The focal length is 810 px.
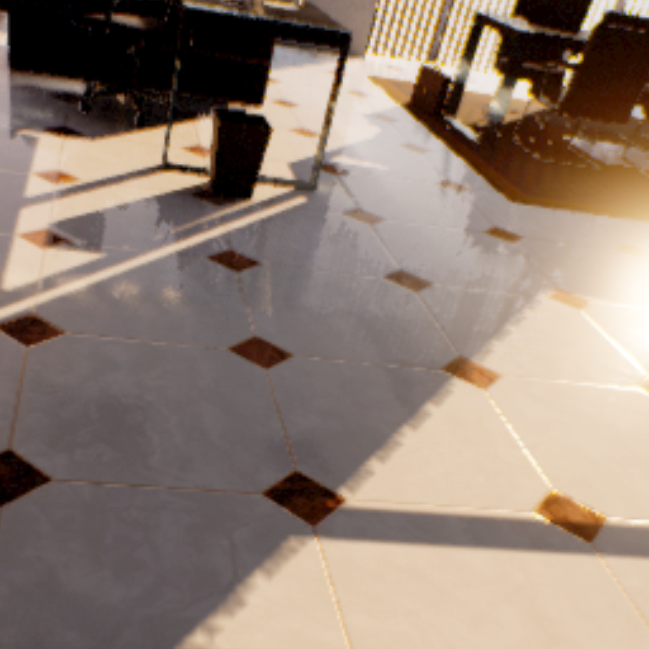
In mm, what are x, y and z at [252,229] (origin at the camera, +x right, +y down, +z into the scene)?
(-338, -409, 3714)

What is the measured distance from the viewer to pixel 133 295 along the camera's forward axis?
9.37 feet

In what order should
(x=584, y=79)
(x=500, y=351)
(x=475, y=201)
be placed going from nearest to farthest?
(x=500, y=351) → (x=475, y=201) → (x=584, y=79)

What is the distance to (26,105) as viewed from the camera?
473cm

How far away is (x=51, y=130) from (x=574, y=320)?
9.24 feet

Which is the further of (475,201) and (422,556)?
(475,201)

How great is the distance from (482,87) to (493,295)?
542 centimetres

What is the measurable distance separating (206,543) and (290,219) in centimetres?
236

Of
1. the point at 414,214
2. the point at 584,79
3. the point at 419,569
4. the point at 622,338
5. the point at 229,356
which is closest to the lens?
the point at 419,569

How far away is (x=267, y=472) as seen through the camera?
2107 millimetres

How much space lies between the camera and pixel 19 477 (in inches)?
72.4

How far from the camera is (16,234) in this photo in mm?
3094

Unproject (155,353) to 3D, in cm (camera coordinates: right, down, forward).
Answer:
(-54, 10, 253)

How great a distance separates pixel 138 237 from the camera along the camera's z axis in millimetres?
3342

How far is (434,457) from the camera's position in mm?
2374

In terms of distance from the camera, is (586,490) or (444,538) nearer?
(444,538)

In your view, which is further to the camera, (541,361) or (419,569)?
(541,361)

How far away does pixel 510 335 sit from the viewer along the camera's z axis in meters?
3.29

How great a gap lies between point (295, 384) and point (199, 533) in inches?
32.1

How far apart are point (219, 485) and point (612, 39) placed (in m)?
4.77

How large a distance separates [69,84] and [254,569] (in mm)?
4419

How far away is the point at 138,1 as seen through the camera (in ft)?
17.6

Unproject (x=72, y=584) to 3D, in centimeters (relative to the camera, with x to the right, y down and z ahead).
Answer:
(-53, 54, 158)
